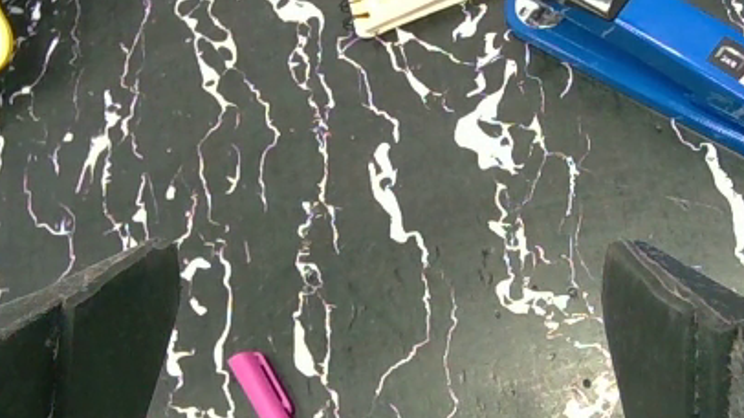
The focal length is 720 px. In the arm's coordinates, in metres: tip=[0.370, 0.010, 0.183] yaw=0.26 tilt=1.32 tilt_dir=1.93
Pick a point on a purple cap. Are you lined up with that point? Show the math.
Purple cap: at (253, 374)
Where the gripper would land if lowered straight down: (540, 370)
Error right in the picture ≈ -0.127 m
Error up in the picture ≈ 0.004 m
Picture right, in the arm's axes = (cos(yaw), sin(yaw)) = (cos(0.26), sin(0.26)) = (0.966, 0.257)
Picture up, in the arm's axes = (-sin(yaw), cos(yaw)) = (-0.257, 0.966)
Move = error right × picture right + error up × picture up = -0.127 × (0.966, 0.257) + 0.004 × (-0.257, 0.966) = (-0.124, -0.029) m
Target = tip + move = (0.370, 0.010) + (-0.124, -0.029) = (0.246, -0.019) m
Length of the move = √((-0.124)² + (-0.029)²) = 0.127 m
Lined up (within 0.02 m)? 0.127 ≥ 0.02, so no
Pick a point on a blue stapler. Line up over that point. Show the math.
Blue stapler: at (579, 4)
Where the gripper would land if lowered straight down: (540, 370)
Error right in the picture ≈ 0.036 m
Error up in the picture ≈ 0.134 m
Picture right, in the arm's axes = (cos(yaw), sin(yaw)) = (cos(0.26), sin(0.26)) = (0.966, 0.257)
Picture up, in the arm's axes = (-sin(yaw), cos(yaw)) = (-0.257, 0.966)
Move = error right × picture right + error up × picture up = 0.036 × (0.966, 0.257) + 0.134 × (-0.257, 0.966) = (0.000, 0.139) m
Target = tip + move = (0.370, 0.010) + (0.000, 0.139) = (0.370, 0.149) m
Length of the move = √(0.000² + 0.139²) = 0.139 m
Lined up already (within 0.02 m)? 0.139 ≥ 0.02, so no
